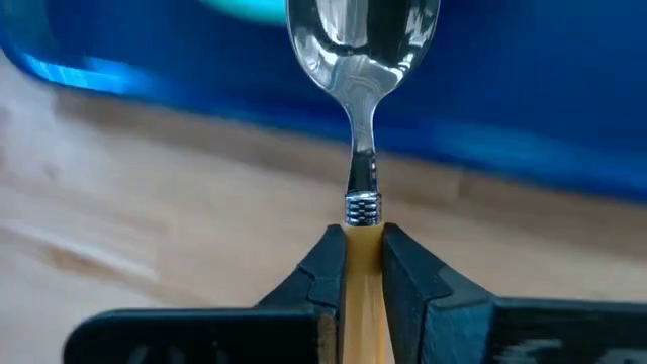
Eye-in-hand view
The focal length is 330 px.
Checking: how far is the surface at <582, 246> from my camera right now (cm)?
About 16.2 cm.
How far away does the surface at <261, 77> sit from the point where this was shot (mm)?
The surface at <261, 77> sits about 200 mm away.
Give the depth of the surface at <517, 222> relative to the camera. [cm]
It's roughly 16.9 cm from the lens.
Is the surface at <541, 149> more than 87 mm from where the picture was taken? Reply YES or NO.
YES.
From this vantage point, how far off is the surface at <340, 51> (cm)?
9.5 cm from the camera.
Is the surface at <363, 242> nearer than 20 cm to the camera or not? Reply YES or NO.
YES.
